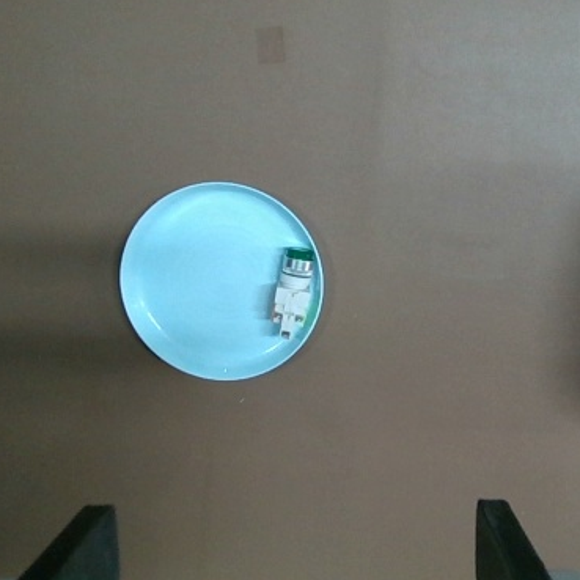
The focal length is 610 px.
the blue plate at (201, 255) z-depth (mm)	564
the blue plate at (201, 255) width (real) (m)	0.185
